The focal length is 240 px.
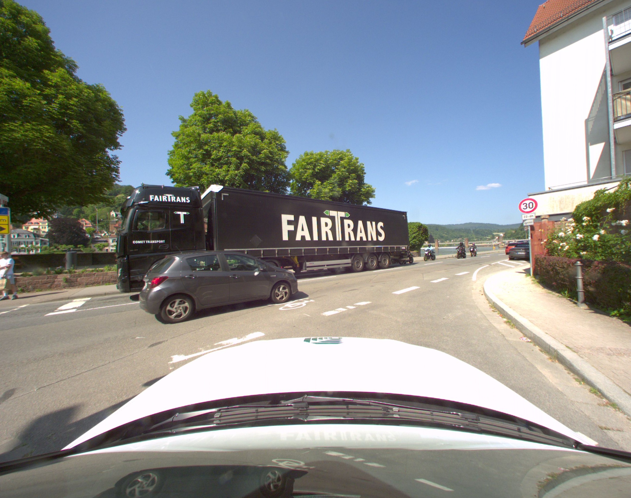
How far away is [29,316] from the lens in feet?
19.3

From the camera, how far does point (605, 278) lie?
4164 mm

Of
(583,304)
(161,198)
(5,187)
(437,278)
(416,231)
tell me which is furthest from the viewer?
(416,231)

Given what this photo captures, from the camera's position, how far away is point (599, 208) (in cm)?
711

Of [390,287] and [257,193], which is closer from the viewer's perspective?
[390,287]

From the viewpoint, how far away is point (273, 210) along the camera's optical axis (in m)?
10.7

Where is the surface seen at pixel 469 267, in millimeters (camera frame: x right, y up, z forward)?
(9104, -1203, 14408)

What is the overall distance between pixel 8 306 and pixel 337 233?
12814mm

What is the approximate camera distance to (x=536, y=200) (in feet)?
30.2

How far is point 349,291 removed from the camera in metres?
7.88

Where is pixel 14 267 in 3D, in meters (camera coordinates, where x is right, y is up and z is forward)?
(-11.64, -0.75, 8.99)

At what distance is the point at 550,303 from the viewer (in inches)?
197

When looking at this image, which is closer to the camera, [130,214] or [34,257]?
[130,214]

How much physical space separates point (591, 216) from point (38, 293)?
20517 millimetres

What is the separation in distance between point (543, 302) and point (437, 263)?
12.8 m

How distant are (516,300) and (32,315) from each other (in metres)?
12.0

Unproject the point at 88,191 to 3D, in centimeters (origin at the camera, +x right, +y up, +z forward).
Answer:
(-1561, 375, 1589)

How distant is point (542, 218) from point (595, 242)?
12.5ft

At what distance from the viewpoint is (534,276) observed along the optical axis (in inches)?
344

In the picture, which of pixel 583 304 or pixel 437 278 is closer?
pixel 583 304

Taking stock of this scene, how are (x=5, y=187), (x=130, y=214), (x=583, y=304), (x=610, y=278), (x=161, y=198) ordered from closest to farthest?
(x=610, y=278) < (x=583, y=304) < (x=130, y=214) < (x=161, y=198) < (x=5, y=187)

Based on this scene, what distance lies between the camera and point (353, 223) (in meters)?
14.0

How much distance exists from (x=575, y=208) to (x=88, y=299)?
1813 cm
